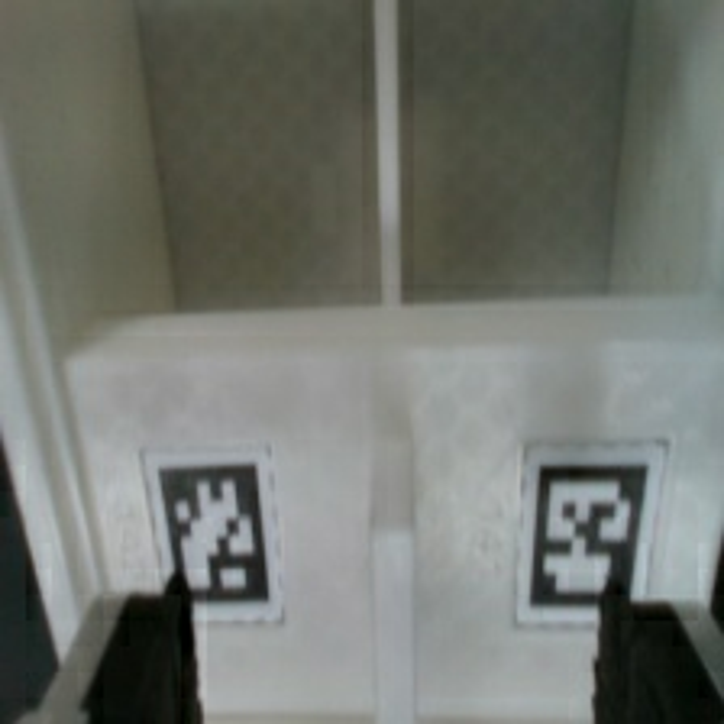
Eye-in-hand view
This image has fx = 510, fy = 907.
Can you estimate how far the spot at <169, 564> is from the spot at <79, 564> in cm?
1.8 centimeters
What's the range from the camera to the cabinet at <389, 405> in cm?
9.4 centimeters
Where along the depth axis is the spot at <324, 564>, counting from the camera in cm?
10.3 centimeters
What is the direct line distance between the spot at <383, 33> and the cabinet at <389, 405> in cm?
3.7 centimeters
